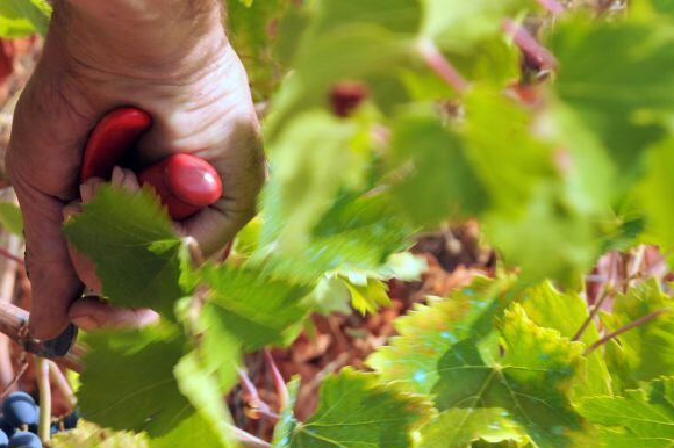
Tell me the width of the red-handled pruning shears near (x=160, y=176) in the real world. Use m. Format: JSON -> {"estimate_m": 0.056}
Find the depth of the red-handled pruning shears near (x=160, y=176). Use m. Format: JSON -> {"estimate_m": 0.733}
